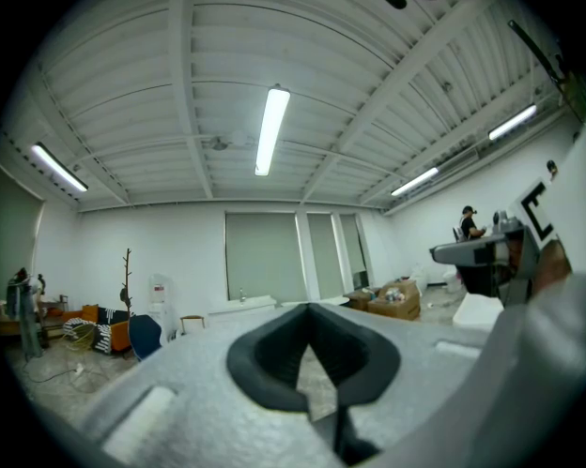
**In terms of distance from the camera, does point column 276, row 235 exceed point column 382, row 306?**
yes

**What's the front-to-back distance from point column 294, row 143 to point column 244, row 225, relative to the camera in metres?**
It's 1.31 metres deeper.

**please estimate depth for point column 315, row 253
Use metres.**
3.20 metres.

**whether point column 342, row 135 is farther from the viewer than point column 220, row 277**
no

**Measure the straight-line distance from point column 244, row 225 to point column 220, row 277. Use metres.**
They're about 1.11 metres apart.

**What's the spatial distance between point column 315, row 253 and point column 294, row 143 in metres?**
Best guess: 2.32 metres.

